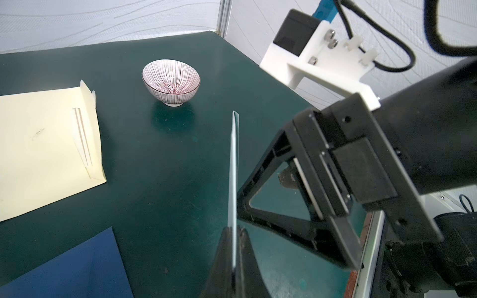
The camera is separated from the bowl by 38.1cm.
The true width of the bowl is 11.2cm.
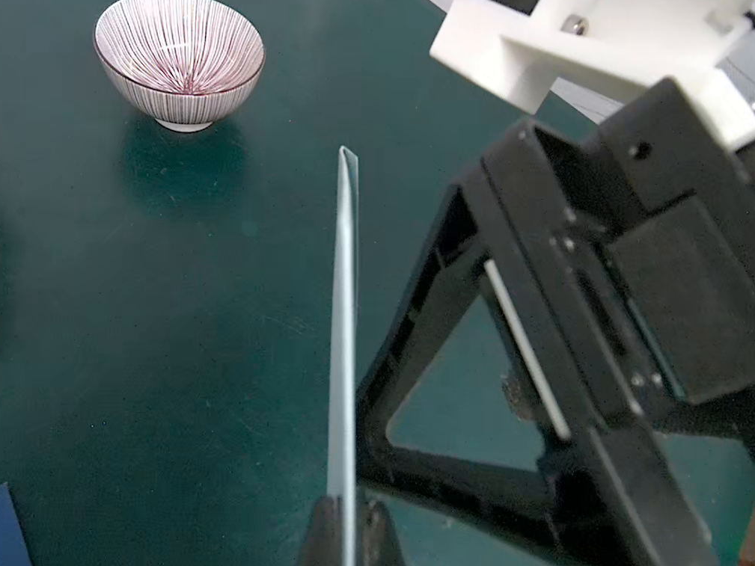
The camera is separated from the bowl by 38.6cm.
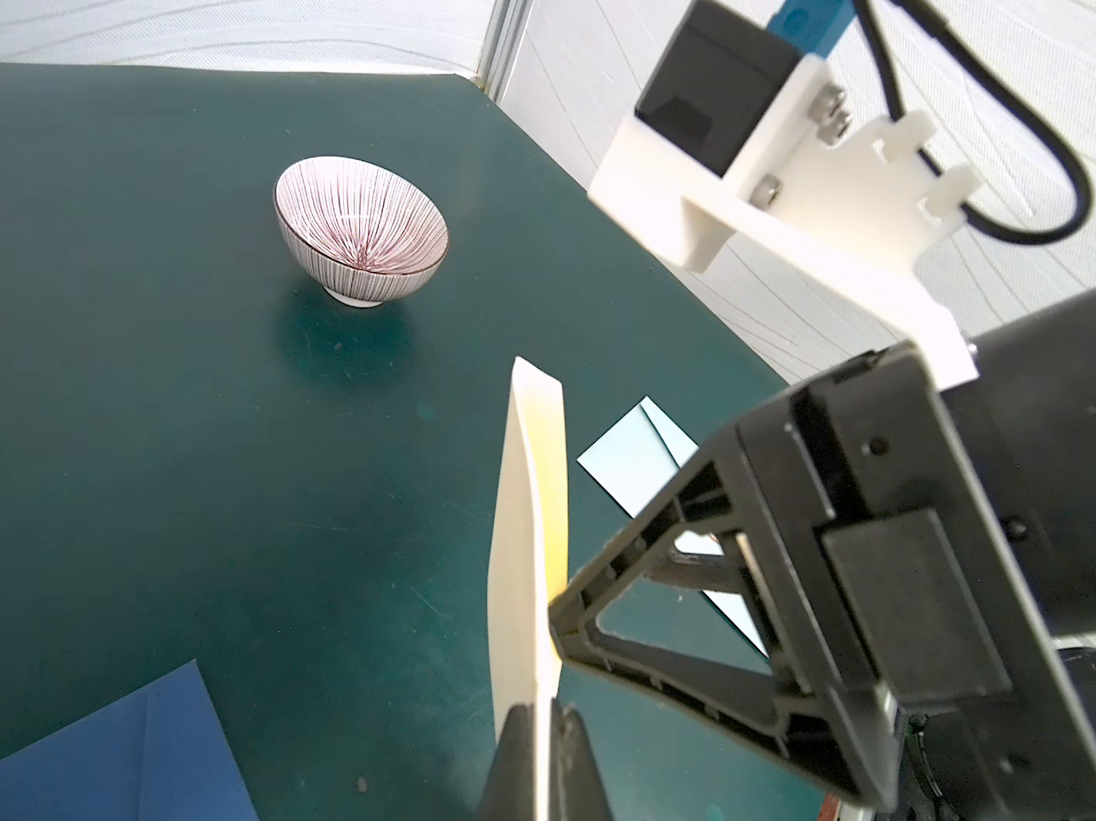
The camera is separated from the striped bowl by 38.9cm.
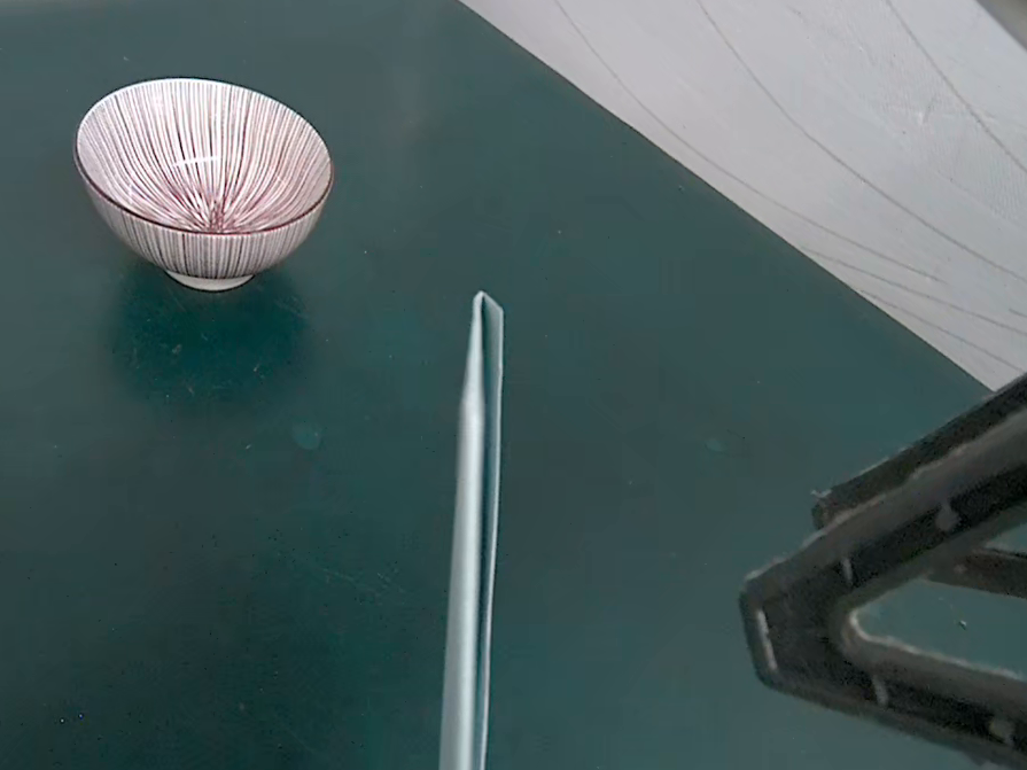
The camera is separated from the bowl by 39.4cm.
